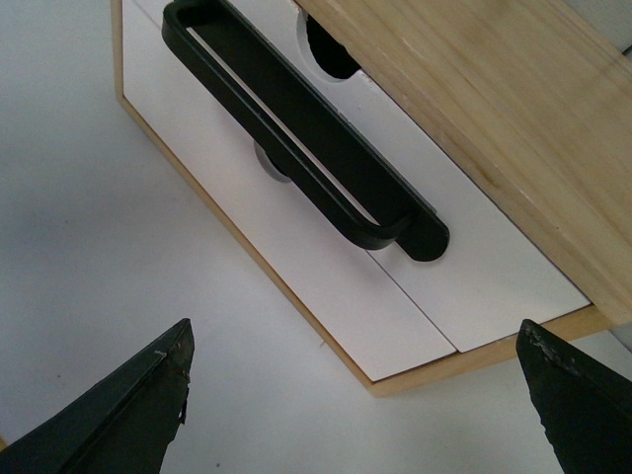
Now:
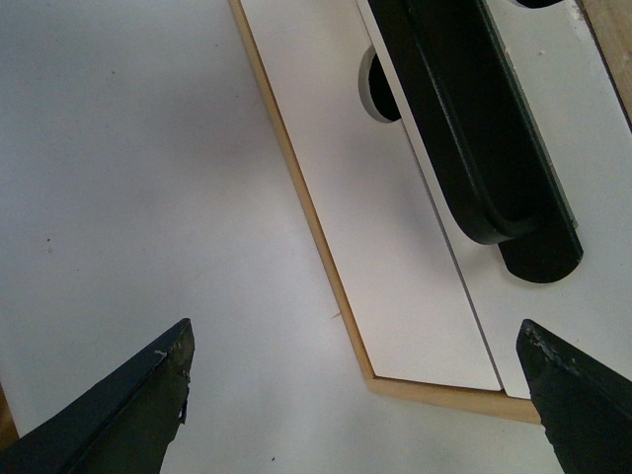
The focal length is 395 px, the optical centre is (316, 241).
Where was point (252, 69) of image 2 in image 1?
[178, 173]
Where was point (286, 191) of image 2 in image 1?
[242, 258]
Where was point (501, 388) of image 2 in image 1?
[455, 349]
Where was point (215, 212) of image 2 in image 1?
[189, 300]
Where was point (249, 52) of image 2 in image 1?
[171, 161]
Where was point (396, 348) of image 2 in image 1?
[375, 351]
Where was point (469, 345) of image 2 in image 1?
[419, 325]
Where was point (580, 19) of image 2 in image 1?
[370, 81]
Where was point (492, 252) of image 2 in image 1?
[397, 250]
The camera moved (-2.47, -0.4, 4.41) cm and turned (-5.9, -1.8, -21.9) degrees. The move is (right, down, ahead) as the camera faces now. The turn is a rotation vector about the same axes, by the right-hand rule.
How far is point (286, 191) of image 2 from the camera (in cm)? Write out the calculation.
In image 1: (242, 258)
Lens distortion: small
Corrected for the turn = (242, 258) rotated by (5.9, 1.8, 21.9) degrees = (261, 192)
Disparity in x = 261 − 286 = -25 px
Pixels from centre = 261 − 316 = -55 px
Depth = (focal length × move right − pixels from centre × move ahead) ÷ disparity = (395 × (-2.47) − (-55) × 4.41) ÷ (-25) = (-975.65 − (-242.55)) ÷ (-25) = -733.1 ÷ (-25) = 29.3 cm
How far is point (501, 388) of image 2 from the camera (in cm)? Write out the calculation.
In image 1: (455, 349)
Lens distortion: small
Corrected for the turn = (455, 349) rotated by (5.9, 1.8, 21.9) degrees = (423, 353)
Disparity in x = 423 − 501 = -78 px
Pixels from centre = 423 − 316 = 107 px
Depth = (focal length × move right − pixels from centre × move ahead) ÷ disparity = (395 × (-2.47) − 107 × 4.41) ÷ (-78) = (-975.65 − 471.87) ÷ (-78) = -1447.52 ÷ (-78) = 18.6 cm
